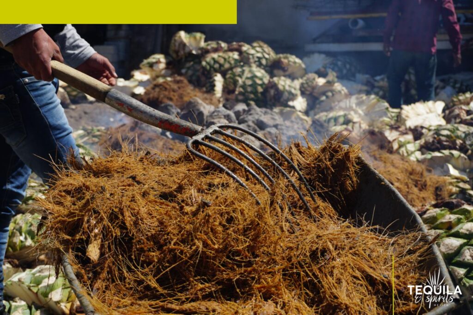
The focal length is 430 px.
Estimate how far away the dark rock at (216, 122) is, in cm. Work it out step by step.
Endpoints: (205, 126), (228, 121)
Actual size ≈ 27.4 cm
Size in pixels = √((228 - 205)² + (126 - 121)²) = 24 px
Depth = focal length × actual size / size in pixels = 430 × 27.4 / 24 = 490.9 cm
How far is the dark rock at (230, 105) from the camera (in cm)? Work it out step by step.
Endpoints: (233, 100), (225, 108)
Actual size ≈ 17.5 cm
Size in pixels = √((233 - 225)² + (108 - 100)²) = 11 px
Depth = focal length × actual size / size in pixels = 430 × 17.5 / 11 = 684.1 cm
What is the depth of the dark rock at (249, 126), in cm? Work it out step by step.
Endpoints: (240, 123), (259, 131)
Actual size ≈ 24.4 cm
Size in pixels = √((259 - 240)² + (131 - 123)²) = 21 px
Depth = focal length × actual size / size in pixels = 430 × 24.4 / 21 = 499.6 cm
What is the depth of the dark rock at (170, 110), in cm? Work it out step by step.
Endpoints: (159, 105), (180, 113)
Actual size ≈ 28.9 cm
Size in pixels = √((180 - 159)² + (113 - 105)²) = 22 px
Depth = focal length × actual size / size in pixels = 430 × 28.9 / 22 = 564.9 cm
